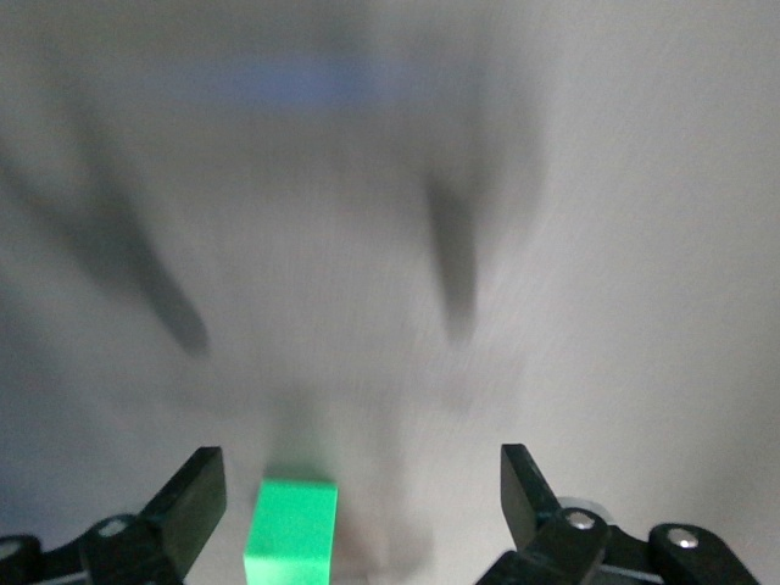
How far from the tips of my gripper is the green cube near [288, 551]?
Approx. 0.056 metres
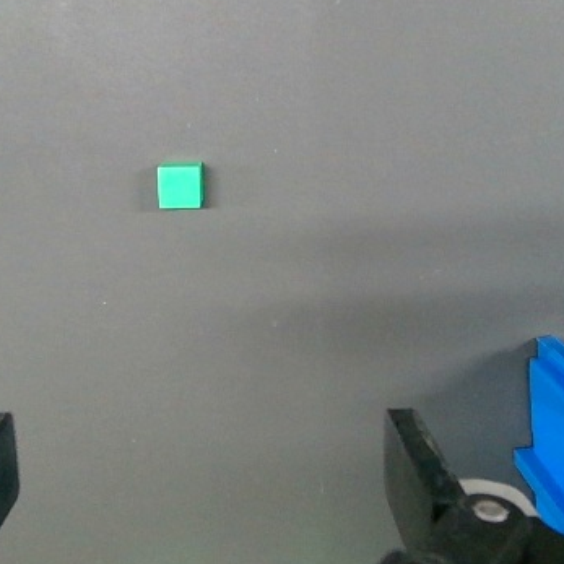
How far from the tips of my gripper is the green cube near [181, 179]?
Approx. 0.387 metres
